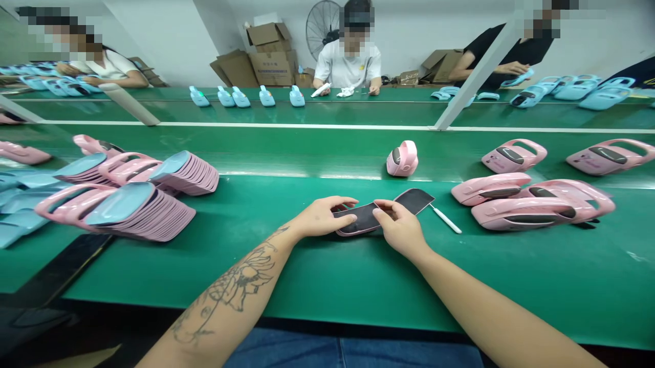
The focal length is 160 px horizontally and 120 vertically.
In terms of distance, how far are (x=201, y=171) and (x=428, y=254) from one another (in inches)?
21.62

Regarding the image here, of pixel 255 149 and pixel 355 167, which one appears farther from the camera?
pixel 255 149

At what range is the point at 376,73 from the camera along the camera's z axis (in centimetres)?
110.8

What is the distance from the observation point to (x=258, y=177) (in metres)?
0.501

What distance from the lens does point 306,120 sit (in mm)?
983

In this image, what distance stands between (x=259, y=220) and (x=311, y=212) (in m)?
0.164

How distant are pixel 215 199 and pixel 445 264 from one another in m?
0.535

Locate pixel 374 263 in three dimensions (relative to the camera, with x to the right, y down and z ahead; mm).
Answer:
(94, 208, 318)

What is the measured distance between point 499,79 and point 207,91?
2198mm

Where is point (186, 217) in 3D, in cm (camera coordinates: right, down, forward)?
(-32.8, 10.1, 37.5)

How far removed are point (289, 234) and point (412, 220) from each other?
224 millimetres

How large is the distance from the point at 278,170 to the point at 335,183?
0.207 metres

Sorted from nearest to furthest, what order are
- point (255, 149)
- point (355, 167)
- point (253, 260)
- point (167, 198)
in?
point (253, 260) → point (167, 198) → point (355, 167) → point (255, 149)

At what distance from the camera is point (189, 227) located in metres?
0.383

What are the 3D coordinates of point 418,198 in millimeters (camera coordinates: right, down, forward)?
(237, 48, 417)

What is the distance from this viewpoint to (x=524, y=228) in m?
0.336

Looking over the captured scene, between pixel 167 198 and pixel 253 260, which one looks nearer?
pixel 253 260

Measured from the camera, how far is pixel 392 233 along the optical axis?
276 millimetres

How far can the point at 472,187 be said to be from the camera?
361 millimetres

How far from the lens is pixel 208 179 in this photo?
1.423ft

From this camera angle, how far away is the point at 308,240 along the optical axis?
35.8cm

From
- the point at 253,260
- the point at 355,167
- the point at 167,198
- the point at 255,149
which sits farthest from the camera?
the point at 255,149
